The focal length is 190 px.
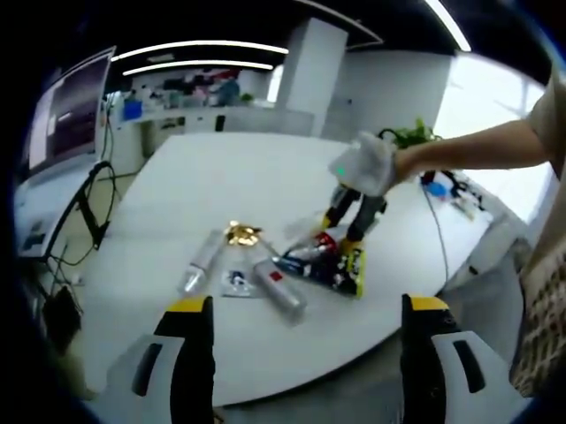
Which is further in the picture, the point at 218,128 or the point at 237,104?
the point at 237,104

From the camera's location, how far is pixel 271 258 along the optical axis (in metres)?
0.295

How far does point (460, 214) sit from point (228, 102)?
3976 millimetres

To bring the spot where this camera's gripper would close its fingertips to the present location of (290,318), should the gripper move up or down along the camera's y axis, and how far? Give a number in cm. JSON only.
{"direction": "down", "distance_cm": 8.0}

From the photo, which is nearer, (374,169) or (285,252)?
(374,169)

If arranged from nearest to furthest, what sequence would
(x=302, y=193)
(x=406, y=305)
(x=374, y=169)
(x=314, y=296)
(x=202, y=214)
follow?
(x=406, y=305) → (x=374, y=169) → (x=314, y=296) → (x=202, y=214) → (x=302, y=193)

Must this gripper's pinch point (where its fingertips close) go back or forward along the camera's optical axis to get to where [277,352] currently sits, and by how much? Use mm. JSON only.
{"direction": "forward", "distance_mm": 52}

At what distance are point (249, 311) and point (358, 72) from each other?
3.611 meters

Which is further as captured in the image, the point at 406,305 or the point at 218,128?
the point at 218,128

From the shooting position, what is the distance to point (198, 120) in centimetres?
176.9

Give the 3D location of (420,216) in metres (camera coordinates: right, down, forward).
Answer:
(0.421, -0.002, 0.557)

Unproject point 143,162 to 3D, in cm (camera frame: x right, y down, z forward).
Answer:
(-222.4, -77.8, 190.1)

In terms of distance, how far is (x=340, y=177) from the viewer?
231 mm

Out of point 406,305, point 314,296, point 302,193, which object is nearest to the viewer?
point 406,305

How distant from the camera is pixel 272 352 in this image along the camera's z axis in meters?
0.174

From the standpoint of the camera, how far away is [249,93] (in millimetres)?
4242

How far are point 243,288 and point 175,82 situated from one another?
5.119m

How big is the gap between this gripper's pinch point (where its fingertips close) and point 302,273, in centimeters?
15.8

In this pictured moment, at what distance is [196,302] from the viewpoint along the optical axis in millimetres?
82

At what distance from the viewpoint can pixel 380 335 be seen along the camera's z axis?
21.0 cm

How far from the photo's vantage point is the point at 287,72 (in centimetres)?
220.9

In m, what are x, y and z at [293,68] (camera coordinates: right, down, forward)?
(-0.094, -2.156, 2.084)

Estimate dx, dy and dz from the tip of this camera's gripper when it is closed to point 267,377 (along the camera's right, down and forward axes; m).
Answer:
(-0.032, 0.124, 0.023)

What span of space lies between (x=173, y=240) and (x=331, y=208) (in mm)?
285

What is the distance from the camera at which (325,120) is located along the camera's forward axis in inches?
130.43

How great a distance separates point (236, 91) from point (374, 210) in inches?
157.25

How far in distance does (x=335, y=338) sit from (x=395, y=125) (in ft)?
9.268
